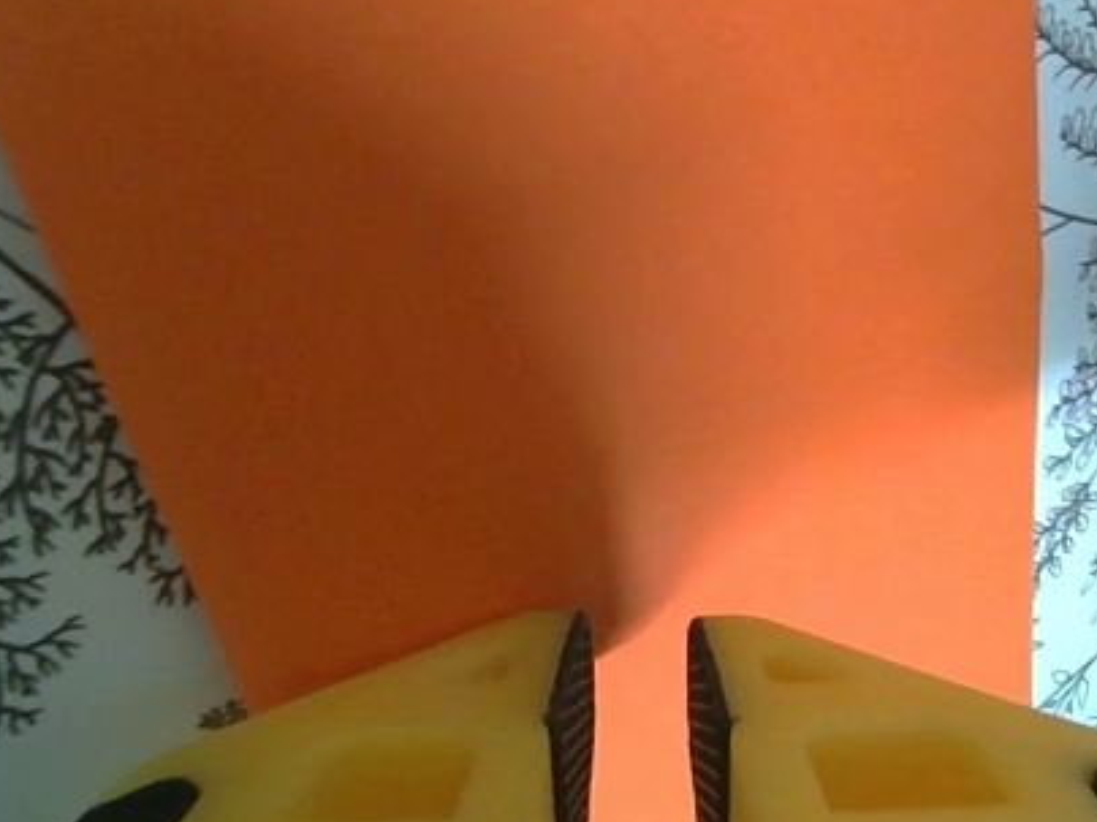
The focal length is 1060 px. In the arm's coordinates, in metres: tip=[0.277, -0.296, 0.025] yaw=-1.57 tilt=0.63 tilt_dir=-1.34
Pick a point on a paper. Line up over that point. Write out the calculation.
Paper: pixel (509, 109)
Going straight down, the gripper lands at: (594, 613)
Offset right in the picture ≈ -0.007 m
Offset up in the picture ≈ 0.049 m
Picture right, in the arm's axes = (cos(yaw), sin(yaw)) = (cos(-1.57), sin(-1.57)) = (0.001, -1.000)
Picture up, in the arm's axes = (-sin(yaw), cos(yaw)) = (1.000, 0.001)
Move = offset right × picture right + offset up × picture up = -0.007 × (0.001, -1.000) + 0.049 × (1.000, 0.001) = (0.049, 0.007) m
Target = tip + move = (0.277, -0.296) + (0.049, 0.007) = (0.326, -0.289) m
Distance to move = √(0.049² + 0.007²) = 0.049 m
Lined up to begin with (within 0.02 m)? 0.049 ≥ 0.02, so no
